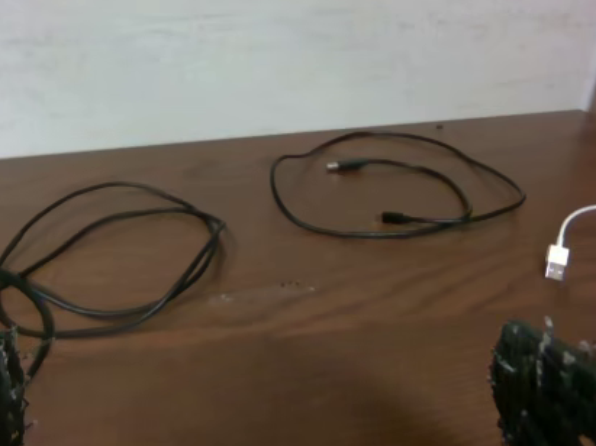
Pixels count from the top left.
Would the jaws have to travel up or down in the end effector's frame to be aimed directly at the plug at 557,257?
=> Down.
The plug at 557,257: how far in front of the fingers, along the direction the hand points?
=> Roughly 24 centimetres.
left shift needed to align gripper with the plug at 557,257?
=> No.
